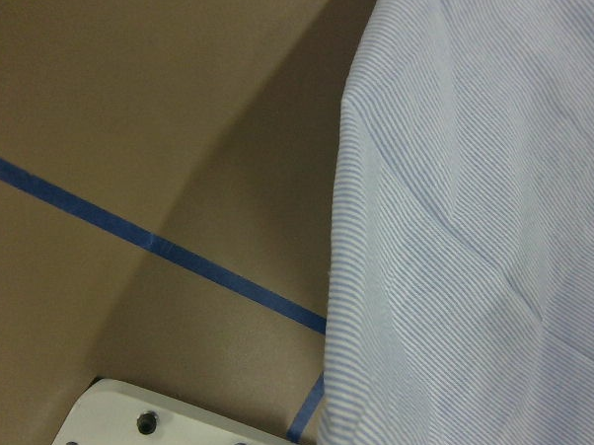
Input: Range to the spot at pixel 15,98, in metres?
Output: It's roughly 0.223 m from the lens.
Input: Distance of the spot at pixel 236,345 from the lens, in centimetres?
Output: The spot at pixel 236,345 sits about 27.3 cm away.
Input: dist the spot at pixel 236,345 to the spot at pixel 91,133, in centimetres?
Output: It comes to 14.2 cm.
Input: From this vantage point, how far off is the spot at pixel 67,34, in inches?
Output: About 8.8 in.
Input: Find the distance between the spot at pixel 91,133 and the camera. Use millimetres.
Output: Roughly 234 mm.
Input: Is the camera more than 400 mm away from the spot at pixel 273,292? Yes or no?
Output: No
